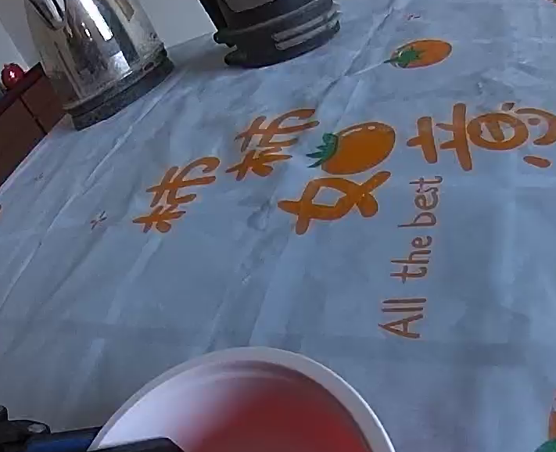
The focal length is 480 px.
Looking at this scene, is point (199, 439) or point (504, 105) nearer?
point (199, 439)

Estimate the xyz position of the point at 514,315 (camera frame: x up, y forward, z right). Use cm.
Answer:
(-3.2, 16.8, 9.1)

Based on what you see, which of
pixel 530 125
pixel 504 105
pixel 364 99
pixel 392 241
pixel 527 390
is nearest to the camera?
pixel 527 390

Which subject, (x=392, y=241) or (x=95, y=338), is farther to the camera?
(x=95, y=338)

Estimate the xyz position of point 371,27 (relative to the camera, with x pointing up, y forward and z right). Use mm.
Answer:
(215, 476, 86)

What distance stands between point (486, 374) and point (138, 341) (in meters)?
0.176

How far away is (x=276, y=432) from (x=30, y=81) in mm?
2489

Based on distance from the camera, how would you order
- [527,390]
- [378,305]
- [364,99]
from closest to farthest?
[527,390]
[378,305]
[364,99]

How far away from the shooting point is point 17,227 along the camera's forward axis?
1.538 ft

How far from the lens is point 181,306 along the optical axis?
0.822 feet

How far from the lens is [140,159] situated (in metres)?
0.426

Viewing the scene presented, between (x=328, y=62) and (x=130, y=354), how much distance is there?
0.313 meters

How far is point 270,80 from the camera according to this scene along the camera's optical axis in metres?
0.443

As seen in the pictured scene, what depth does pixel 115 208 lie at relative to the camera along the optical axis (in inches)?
14.75

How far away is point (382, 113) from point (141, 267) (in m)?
0.187

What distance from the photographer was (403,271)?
8.17 inches

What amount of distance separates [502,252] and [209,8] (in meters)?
0.435

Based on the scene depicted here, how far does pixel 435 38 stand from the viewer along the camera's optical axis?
40.2 centimetres

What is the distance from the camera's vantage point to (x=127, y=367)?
0.771ft

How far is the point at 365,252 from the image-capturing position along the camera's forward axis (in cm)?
22.5

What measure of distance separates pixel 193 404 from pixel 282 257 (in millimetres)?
111

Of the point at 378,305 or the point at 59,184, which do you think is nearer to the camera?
the point at 378,305

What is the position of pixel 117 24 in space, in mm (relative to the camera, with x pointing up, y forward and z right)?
(271, 569, -217)
